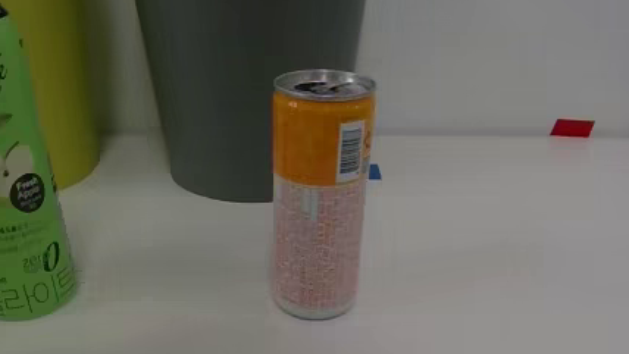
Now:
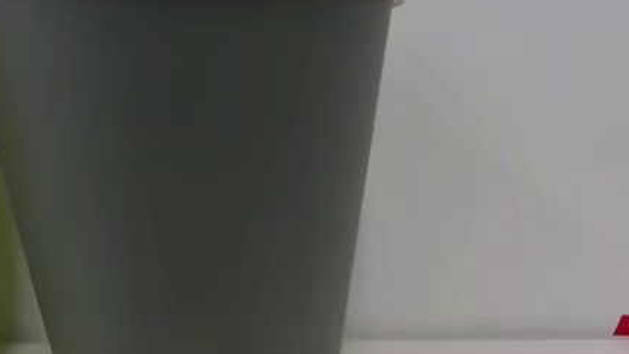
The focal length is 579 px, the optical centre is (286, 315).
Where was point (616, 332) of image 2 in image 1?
[552, 132]
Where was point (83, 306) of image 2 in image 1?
[193, 79]
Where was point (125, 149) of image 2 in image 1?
out of view
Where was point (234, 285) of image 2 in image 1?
[285, 64]
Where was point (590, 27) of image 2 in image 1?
out of view
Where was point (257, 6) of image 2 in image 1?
out of view
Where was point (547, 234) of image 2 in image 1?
[504, 50]
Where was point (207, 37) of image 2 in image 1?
out of view
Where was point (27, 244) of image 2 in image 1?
[155, 41]
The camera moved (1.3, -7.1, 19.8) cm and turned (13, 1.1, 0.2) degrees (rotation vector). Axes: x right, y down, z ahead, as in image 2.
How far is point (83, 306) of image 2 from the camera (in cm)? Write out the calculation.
In image 1: (193, 79)
Lens distortion: small
With the camera's turn undone = (193, 79) rotated by (-13, -1.1, -0.2) degrees = (187, 221)
Shift in x = 187 - 83 = 104 px
Pixels from centre = 187 - 286 = -99 px
Depth = (focal length × move right - pixels from centre × move ahead) / shift = (579 × 1.3 - (-99) × 19.8) / 104 = (752.7 - (-1960.2)) / 104 = 2712.9 / 104 = 26.1 cm
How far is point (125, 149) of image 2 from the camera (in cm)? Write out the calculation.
In image 1: out of view, so can't triangulate
Depth by eye ≈ 21.4 cm
